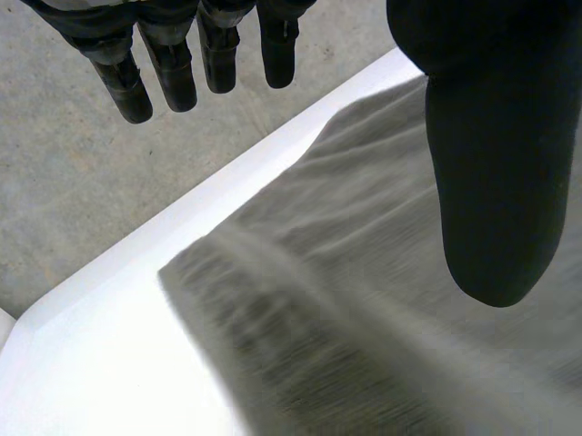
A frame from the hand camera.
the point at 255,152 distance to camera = 69.2cm
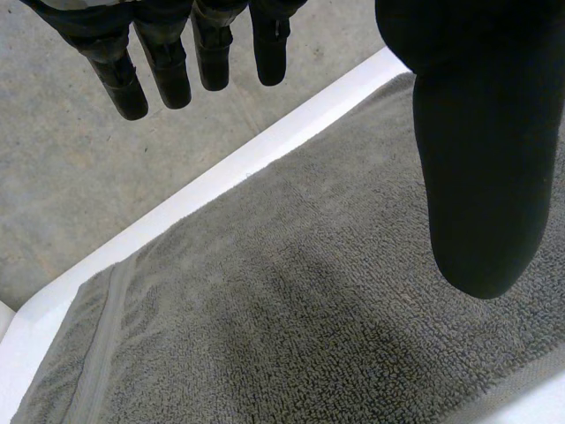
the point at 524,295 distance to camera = 15.9cm
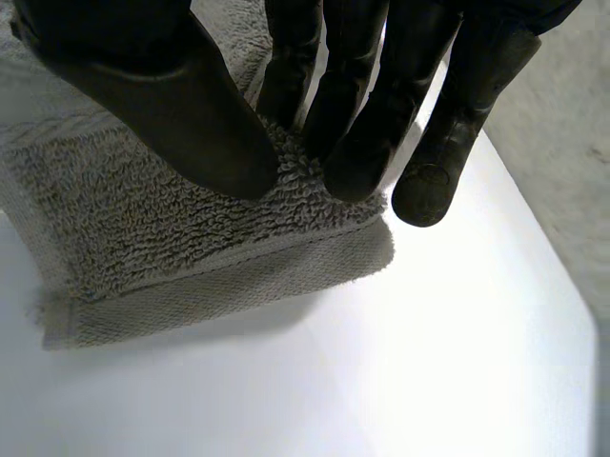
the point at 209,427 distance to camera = 15.4cm
